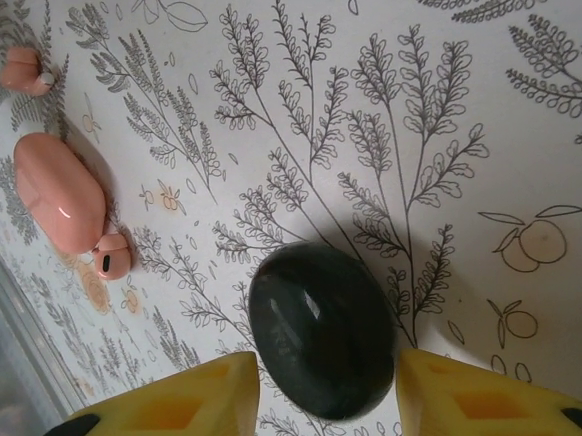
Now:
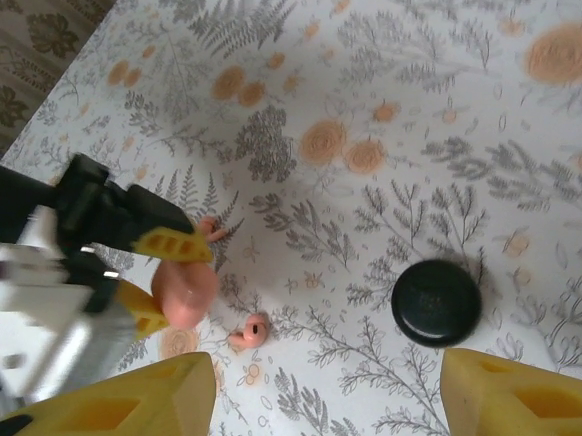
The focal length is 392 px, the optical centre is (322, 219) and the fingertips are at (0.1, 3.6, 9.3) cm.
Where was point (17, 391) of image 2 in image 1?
out of view
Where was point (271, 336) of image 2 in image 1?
[139, 263]
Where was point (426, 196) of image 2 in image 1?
[344, 61]
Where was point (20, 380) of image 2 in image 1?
out of view
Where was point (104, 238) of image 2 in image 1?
out of view
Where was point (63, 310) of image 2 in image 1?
out of view
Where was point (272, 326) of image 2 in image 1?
[138, 250]
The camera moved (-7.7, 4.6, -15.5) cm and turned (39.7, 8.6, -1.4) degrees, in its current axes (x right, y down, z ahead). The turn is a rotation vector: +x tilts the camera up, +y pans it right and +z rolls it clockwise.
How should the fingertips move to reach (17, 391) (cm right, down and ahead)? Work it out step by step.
In image 1: out of view, so can't triangulate
Depth ≈ 14.8 cm
Right of the camera ≈ -11.7 cm
Down from the camera ≈ 6.6 cm
Offset = (right, down, depth) - fingertips = (-11.7, 6.6, 14.8) - (0.1, 3.6, 9.3) = (-11.8, 3.0, 5.5) cm
Between the fingers? no
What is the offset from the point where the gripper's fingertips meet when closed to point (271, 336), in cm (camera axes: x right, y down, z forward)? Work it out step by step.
In image 1: (139, 263)
Lens distortion: small
Without the rotation = (139, 263) rotated by (-39.7, -8.6, 1.4) degrees = (-56, 649)
Parallax in x = -56 - 271 = -327 px
Pixels from centre = -56 - 322 = -378 px
Depth = (focal length * move right - pixels from centre * move ahead) / parallax = (392 * (-7.7) - (-378) * (-15.5)) / (-327) = (-3018.4 - 5859) / (-327) = -8877.4 / (-327) = 27.1 cm
Right of the camera = (x - centre x) * depth / focal length = (271 - 322) * 27.1 / 392 = -3.5 cm
Down from the camera = (y - centre y) * depth / focal length = (336 - 219) * 27.1 / 392 = 8.1 cm
Offset = (right, down, depth) - fingertips = (-3.5, 8.1, 27.1) - (0.1, 3.6, 9.3) = (-3.6, 4.5, 17.8) cm
Between the fingers? no
